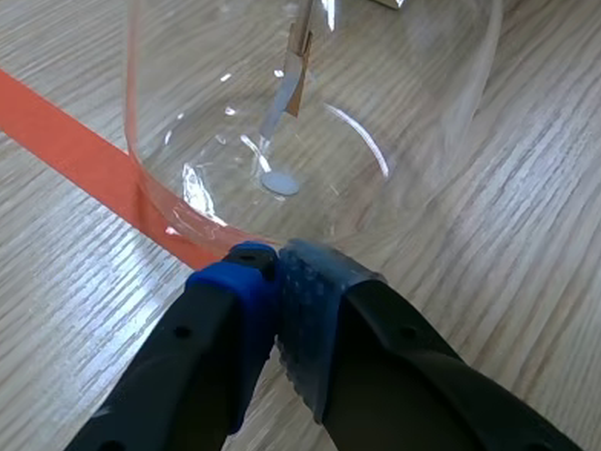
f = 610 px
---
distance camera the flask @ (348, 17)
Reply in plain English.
The camera is separated from the flask @ (348, 17) by 25.2 centimeters.

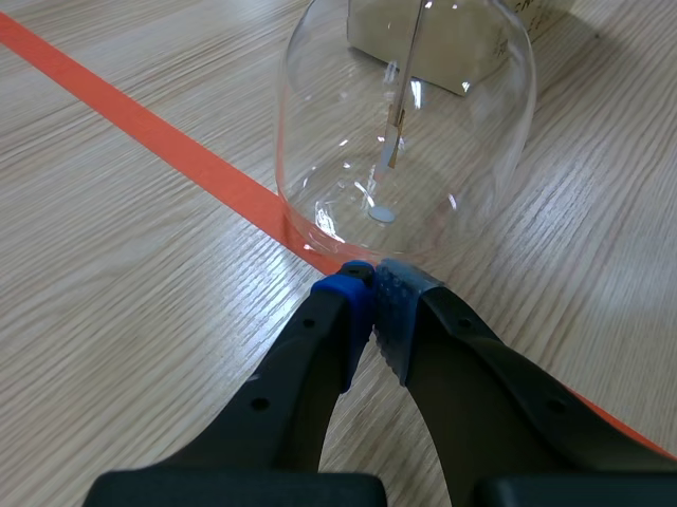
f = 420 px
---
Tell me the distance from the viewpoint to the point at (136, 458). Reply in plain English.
The distance between the lens and the point at (136, 458) is 13.1 centimeters.

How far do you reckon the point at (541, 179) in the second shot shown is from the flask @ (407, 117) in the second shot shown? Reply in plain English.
The vector from the point at (541, 179) in the second shot shown to the flask @ (407, 117) in the second shot shown has a length of 8.0 centimeters.

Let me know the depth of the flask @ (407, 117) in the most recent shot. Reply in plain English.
Seen from the camera, the flask @ (407, 117) in the most recent shot lies at a depth of 23.8 centimeters.

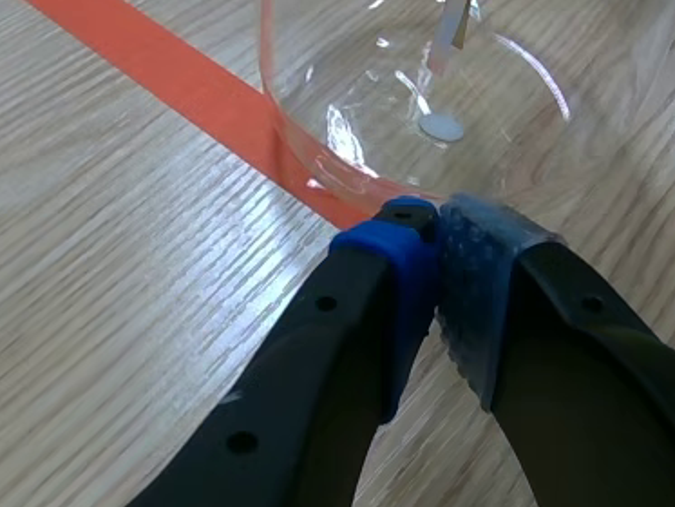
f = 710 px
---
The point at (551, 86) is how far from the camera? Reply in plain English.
The point at (551, 86) appears at a camera distance of 20.0 centimeters.

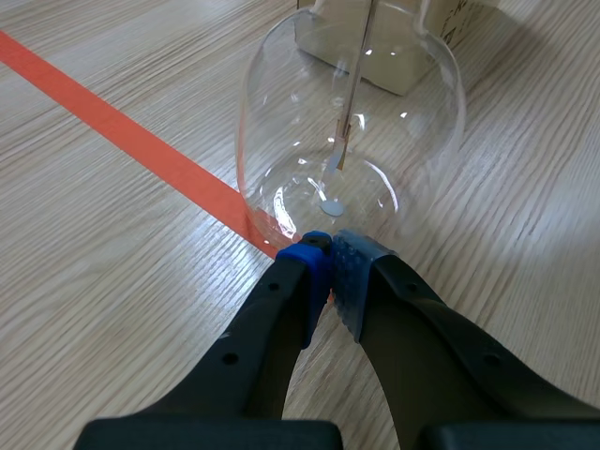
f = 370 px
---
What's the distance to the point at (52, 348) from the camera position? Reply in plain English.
The z-distance from the camera to the point at (52, 348) is 15.1 centimeters.

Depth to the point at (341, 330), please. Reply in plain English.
The photo places the point at (341, 330) at a depth of 16.2 centimeters.

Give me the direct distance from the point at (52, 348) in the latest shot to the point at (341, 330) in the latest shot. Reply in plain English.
The distance from the point at (52, 348) in the latest shot to the point at (341, 330) in the latest shot is 12.1 centimeters.

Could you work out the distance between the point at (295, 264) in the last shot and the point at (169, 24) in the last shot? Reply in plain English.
From the point at (295, 264) in the last shot to the point at (169, 24) in the last shot it is 26.8 centimeters.

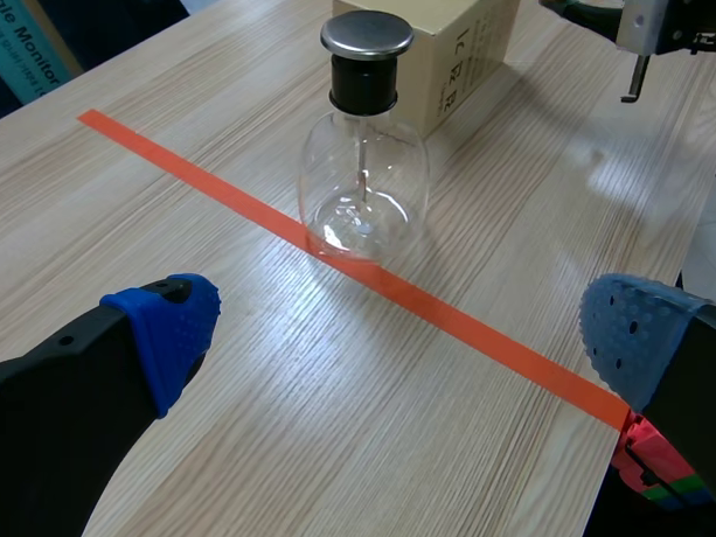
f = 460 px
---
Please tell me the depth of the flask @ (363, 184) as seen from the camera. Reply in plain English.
The camera sees the flask @ (363, 184) at a depth of 30.2 centimeters.

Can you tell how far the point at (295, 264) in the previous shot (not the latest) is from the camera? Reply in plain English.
The distance between the lens and the point at (295, 264) in the previous shot (not the latest) is 10.3 centimeters.

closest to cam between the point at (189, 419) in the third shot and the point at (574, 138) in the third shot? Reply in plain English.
Weighing the point at (189, 419) in the third shot against the point at (574, 138) in the third shot for camera distance, the nearer is the point at (189, 419) in the third shot.

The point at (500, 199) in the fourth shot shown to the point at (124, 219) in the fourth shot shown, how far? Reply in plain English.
The vector from the point at (500, 199) in the fourth shot shown to the point at (124, 219) in the fourth shot shown has a length of 20.5 centimeters.

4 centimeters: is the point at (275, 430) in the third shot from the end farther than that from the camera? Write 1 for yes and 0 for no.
1

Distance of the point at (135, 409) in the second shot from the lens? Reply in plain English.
Relative to the camera, the point at (135, 409) in the second shot sits at a depth of 13.9 centimeters.

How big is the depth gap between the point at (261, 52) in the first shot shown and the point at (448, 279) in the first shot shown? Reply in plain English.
Relative to the point at (448, 279) in the first shot shown, the point at (261, 52) in the first shot shown is further back by 4.4 centimeters.

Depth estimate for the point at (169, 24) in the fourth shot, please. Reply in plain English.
From the lens, the point at (169, 24) in the fourth shot is about 28.3 centimeters away.

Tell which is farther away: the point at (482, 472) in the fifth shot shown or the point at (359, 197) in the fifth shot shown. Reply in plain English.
Looking at the point at (482, 472) in the fifth shot shown and the point at (359, 197) in the fifth shot shown, the one further back is the point at (359, 197) in the fifth shot shown.

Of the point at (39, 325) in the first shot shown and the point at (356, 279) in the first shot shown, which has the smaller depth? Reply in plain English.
In the comparison between the point at (39, 325) in the first shot shown and the point at (356, 279) in the first shot shown, the closer to the camera is the point at (356, 279) in the first shot shown.

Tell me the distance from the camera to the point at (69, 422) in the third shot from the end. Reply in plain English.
The point at (69, 422) in the third shot from the end lies at roughly 14.9 centimeters from the camera.

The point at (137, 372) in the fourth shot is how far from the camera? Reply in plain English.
The photo places the point at (137, 372) in the fourth shot at a depth of 14.8 centimeters.

